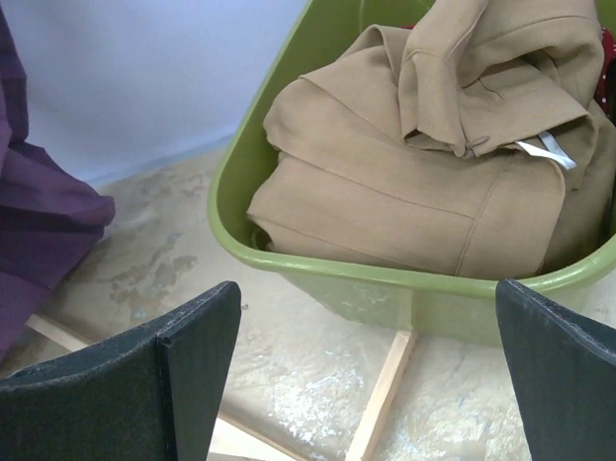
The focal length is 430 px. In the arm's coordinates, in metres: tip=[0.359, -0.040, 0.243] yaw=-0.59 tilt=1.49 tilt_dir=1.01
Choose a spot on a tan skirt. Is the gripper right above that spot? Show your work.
Tan skirt: at (419, 188)
Spot straight below the gripper: (468, 420)
Offset right in the image: about 0.007 m (measured in the arm's xy plane; from this camera angle, the point appears left of the landing spot)
Offset up in the image: about 0.107 m
Image right, in the arm's axes = (cos(yaw), sin(yaw)) = (cos(-0.59), sin(-0.59)) = (0.831, -0.556)
Image up, in the arm's axes = (-sin(yaw), cos(yaw)) = (0.556, 0.831)
Move = offset right * image right + offset up * image up = 0.007 * (0.831, -0.556) + 0.107 * (0.556, 0.831) = (0.065, 0.085) m
New position = tip + move = (0.359, -0.040) + (0.065, 0.085) = (0.424, 0.045) m
Length of the move = sqrt(0.065^2 + 0.085^2) = 0.107 m
Lined up (within 0.02 m)? 0.107 >= 0.02, so no
